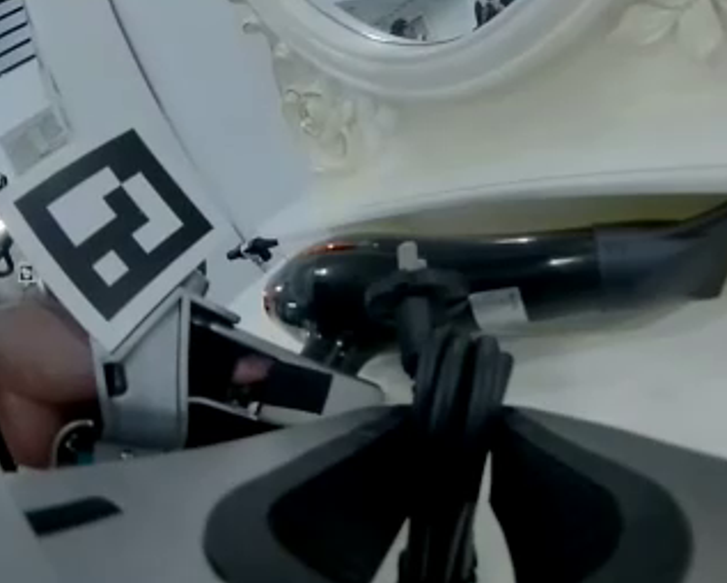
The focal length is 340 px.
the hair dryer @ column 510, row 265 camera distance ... 6.2 inches.
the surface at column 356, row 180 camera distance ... 17.9 inches.
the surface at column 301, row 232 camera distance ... 16.4 inches.
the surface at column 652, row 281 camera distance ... 4.9 inches.
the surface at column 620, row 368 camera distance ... 5.9 inches.
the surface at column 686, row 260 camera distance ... 4.6 inches.
